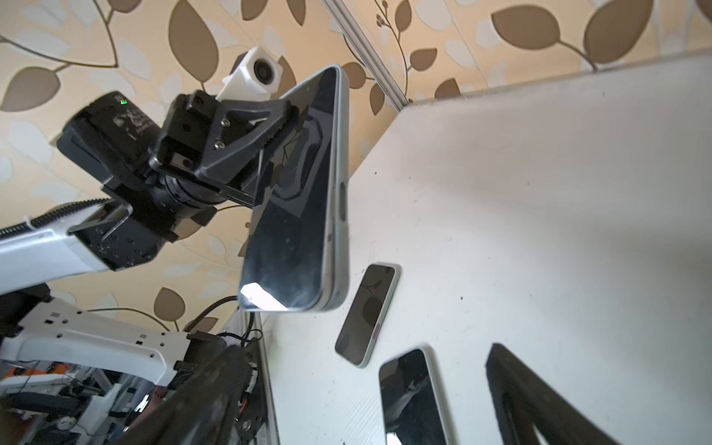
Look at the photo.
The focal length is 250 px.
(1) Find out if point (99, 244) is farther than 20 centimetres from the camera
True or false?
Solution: True.
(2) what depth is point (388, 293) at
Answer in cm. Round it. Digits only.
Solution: 39
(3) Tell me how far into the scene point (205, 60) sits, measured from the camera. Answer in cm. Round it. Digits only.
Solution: 60
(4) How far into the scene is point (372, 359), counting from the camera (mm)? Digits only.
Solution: 352
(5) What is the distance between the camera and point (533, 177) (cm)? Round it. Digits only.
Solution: 35
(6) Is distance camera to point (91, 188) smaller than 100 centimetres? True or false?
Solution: True.
